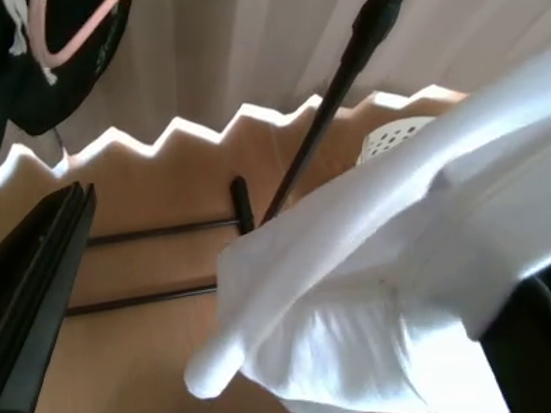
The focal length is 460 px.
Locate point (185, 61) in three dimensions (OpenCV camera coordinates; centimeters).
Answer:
(-21.0, -33.7, 104.9)

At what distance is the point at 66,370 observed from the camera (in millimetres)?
1014

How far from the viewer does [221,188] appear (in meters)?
1.271

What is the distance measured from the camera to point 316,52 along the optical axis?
1.121m

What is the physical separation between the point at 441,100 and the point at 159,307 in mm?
1037

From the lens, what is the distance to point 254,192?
1286mm

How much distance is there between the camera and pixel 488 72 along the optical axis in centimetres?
137.6

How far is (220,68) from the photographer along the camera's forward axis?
1.086m

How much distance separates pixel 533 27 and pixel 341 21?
0.527 metres

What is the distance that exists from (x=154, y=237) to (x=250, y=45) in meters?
0.531

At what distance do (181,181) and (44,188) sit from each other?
1.186 feet

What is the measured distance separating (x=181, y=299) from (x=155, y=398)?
23.8 centimetres

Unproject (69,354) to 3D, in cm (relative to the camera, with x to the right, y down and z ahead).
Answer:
(-48.3, 34.8, 102.7)

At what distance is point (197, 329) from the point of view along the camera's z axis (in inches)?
43.89

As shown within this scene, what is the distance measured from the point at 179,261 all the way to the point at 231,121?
0.437 m

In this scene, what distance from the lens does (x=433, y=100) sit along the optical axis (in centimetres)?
145.8

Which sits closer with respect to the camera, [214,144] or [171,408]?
[171,408]

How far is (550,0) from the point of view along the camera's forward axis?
1.138m

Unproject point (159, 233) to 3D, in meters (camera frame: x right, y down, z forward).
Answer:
(-0.303, 0.069, 1.178)
